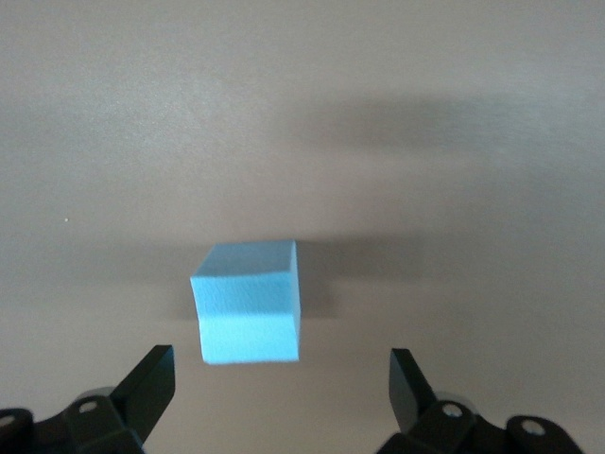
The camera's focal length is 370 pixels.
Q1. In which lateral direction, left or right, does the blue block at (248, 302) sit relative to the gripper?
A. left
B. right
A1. A

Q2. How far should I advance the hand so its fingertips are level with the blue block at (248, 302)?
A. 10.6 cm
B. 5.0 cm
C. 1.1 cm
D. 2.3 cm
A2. B

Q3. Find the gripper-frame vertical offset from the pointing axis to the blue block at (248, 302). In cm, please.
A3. up 1.7 cm

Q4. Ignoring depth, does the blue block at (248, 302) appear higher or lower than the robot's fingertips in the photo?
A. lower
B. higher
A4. B

